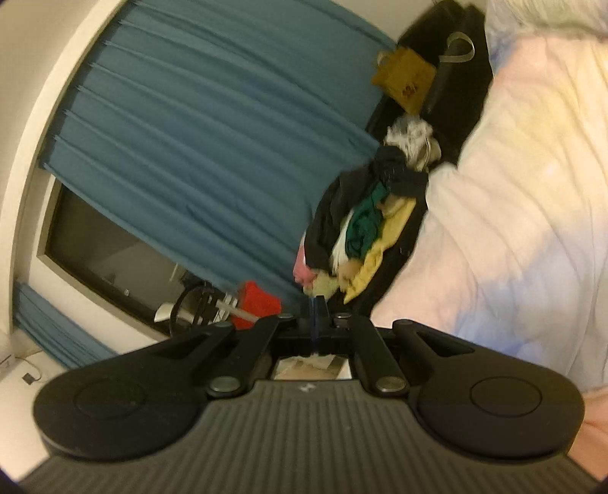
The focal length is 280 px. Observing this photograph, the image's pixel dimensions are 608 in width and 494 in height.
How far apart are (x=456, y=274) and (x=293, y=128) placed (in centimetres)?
123.9

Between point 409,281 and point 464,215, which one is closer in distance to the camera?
point 464,215

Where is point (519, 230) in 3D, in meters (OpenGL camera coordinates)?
(0.286, 0.010, -0.306)

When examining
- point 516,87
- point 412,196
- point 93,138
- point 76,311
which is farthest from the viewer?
point 76,311

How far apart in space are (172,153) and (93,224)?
901 mm

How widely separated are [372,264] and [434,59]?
107.8 cm

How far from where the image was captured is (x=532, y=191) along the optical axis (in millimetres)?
299

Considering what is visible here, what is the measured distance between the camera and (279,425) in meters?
0.046

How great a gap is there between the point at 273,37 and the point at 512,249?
159.1cm

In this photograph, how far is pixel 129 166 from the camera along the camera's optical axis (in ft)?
4.273

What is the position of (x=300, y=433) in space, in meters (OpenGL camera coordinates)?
(-0.002, -0.037, -0.044)

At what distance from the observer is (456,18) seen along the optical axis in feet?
2.617

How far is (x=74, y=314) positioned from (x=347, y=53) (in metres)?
2.574

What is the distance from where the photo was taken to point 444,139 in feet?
2.925

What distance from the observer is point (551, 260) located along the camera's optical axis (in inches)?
9.71

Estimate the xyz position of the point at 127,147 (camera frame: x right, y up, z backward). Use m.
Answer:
(-1.009, 0.504, -1.277)

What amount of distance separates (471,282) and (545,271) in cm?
12.2

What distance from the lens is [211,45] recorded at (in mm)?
1238

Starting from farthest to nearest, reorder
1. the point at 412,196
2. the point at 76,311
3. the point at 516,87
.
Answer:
the point at 76,311 > the point at 412,196 > the point at 516,87

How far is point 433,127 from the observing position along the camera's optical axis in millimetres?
859

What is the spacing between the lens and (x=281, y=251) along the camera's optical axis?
1.509 metres

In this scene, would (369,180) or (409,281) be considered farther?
(369,180)
